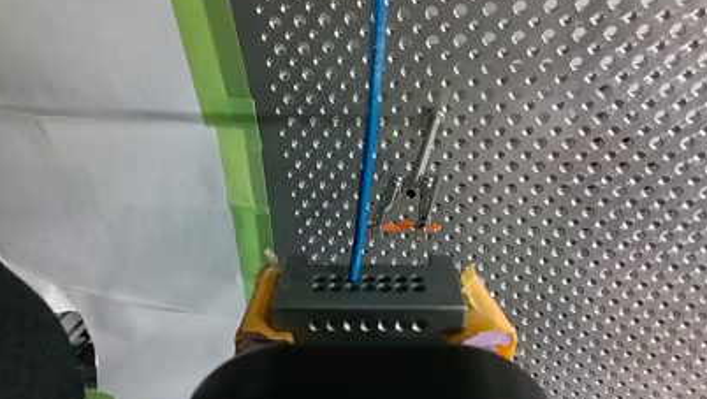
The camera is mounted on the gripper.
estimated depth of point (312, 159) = 46.4 cm
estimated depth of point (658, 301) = 45.0 cm
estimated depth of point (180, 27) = 43.5 cm
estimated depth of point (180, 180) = 51.8 cm
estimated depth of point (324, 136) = 45.0 cm
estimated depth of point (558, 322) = 48.6 cm
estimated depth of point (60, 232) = 61.1 cm
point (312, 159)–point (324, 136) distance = 2.6 cm
